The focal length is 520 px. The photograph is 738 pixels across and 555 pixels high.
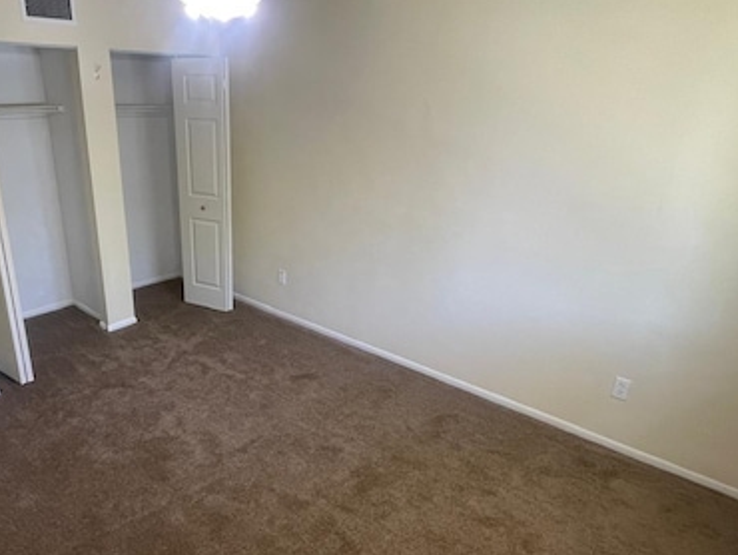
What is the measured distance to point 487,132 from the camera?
316 centimetres

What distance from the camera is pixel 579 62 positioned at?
9.37ft

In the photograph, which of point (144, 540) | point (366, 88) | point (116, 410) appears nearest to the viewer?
point (144, 540)

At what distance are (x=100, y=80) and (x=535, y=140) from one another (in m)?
2.80

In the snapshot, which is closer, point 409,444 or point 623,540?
point 623,540

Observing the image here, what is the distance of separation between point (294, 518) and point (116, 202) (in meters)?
2.69

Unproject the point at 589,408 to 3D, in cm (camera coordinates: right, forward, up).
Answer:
(117, 320, -74)

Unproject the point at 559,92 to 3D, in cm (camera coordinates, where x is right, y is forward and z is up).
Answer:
(90, 293, 91)

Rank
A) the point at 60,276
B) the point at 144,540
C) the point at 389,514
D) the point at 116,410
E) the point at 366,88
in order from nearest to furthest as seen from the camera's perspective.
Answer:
1. the point at 144,540
2. the point at 389,514
3. the point at 116,410
4. the point at 366,88
5. the point at 60,276

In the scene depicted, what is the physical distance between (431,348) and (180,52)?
2914 mm

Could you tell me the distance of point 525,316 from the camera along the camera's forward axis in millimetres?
3286

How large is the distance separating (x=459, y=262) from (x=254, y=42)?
7.32ft

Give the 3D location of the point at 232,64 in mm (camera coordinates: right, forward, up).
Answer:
(-1111, 4084, 1666)

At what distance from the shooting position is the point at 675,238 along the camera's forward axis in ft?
9.14

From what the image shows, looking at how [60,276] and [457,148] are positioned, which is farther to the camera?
[60,276]

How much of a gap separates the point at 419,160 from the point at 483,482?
190 cm

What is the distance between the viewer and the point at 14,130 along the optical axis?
12.0 ft

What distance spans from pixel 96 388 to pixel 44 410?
35 cm

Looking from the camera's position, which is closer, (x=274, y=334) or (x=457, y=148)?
(x=457, y=148)

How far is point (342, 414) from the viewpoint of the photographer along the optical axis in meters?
3.17

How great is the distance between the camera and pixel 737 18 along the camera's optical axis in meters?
2.51

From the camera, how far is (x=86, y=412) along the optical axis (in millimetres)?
2845

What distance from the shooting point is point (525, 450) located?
3.06 meters
